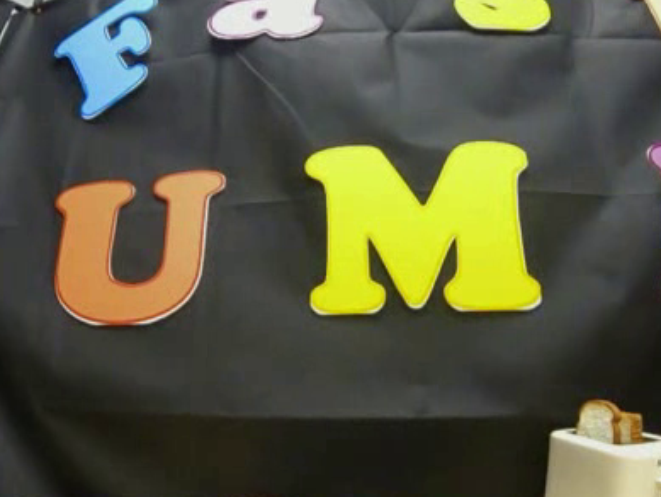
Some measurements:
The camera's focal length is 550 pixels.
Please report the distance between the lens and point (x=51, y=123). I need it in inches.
36.7 inches
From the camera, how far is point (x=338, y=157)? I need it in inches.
33.3 inches
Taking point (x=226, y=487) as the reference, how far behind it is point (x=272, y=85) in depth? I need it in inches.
7.2 inches
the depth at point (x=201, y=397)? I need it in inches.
29.1 inches
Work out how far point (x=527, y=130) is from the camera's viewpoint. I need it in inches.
33.8 inches
